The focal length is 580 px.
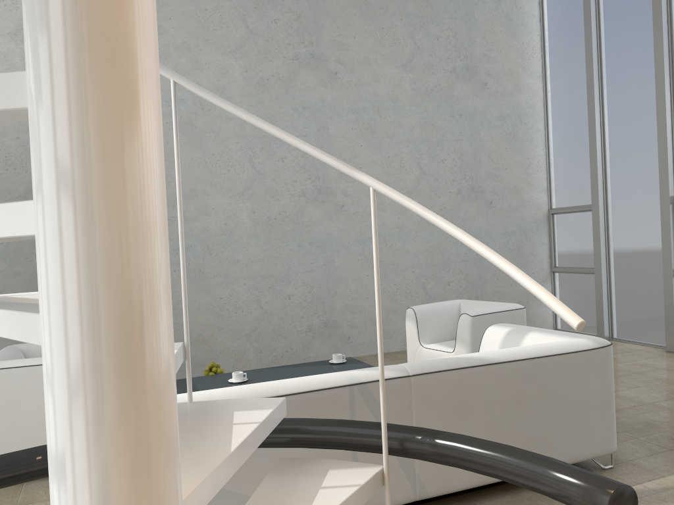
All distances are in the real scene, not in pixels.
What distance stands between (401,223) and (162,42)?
3238 mm

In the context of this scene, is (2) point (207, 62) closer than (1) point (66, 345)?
No

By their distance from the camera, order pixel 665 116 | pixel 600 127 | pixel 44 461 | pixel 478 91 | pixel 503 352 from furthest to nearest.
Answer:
pixel 478 91 → pixel 600 127 → pixel 665 116 → pixel 503 352 → pixel 44 461

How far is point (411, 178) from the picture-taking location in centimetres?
695

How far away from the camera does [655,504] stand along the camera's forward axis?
275cm

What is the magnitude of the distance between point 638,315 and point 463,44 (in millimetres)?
3830

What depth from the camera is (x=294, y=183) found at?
640cm

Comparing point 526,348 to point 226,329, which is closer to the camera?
point 526,348

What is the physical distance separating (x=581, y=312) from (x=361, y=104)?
379 cm

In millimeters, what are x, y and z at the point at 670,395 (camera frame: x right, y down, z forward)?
(2581, 1108, 4518)

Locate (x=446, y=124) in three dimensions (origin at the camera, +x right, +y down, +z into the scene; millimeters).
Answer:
(1342, -1567, 7146)

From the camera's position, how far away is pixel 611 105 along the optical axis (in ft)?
22.2

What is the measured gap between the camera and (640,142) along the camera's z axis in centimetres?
644

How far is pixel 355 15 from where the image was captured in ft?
21.9

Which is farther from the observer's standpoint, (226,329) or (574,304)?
(574,304)

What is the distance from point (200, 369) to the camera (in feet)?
19.7

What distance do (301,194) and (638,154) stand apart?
376 centimetres

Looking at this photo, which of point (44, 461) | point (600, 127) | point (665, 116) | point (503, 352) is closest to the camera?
point (44, 461)

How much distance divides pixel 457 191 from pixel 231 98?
2.94 m

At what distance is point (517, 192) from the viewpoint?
7550mm

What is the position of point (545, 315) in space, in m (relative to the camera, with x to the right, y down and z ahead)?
(2.75, 0.84, 7.71)

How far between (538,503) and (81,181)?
8.94 feet

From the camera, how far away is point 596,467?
3217mm
